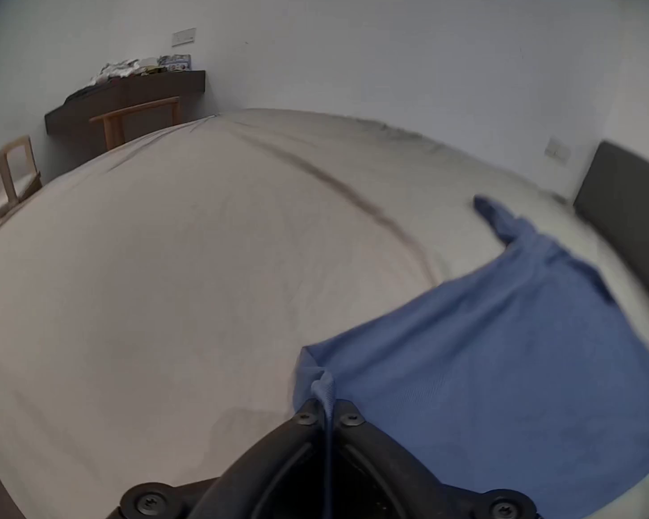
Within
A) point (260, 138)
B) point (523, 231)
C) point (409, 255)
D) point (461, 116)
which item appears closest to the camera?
point (409, 255)

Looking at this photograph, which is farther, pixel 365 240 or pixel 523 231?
pixel 523 231

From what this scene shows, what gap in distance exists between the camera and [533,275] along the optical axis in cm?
28.4

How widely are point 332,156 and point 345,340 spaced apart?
0.462m

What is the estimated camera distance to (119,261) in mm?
209

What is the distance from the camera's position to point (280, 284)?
0.214 meters

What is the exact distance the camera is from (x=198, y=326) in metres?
0.169

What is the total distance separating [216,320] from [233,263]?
66mm

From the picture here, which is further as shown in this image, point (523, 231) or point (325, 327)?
point (523, 231)

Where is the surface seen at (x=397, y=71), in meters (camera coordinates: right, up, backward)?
(0.337, 0.925, -0.998)

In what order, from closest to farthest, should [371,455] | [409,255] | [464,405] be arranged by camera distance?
[371,455]
[464,405]
[409,255]

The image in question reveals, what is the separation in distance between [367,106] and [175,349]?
133.2 cm

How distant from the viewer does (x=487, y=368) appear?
0.162m

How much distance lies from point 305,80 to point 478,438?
1454 millimetres

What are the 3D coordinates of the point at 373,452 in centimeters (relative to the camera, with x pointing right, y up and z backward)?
(1.4, -5.7, -5.9)

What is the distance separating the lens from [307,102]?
3.876 feet

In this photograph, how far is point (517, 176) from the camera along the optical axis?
1.099 m

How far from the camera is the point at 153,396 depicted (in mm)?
122

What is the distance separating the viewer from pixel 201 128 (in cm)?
71.5

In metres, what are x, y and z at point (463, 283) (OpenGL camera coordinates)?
(0.146, -0.023, -0.241)

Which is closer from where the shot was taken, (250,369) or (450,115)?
(250,369)

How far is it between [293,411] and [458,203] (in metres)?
0.473

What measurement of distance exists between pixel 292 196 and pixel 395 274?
18.7cm
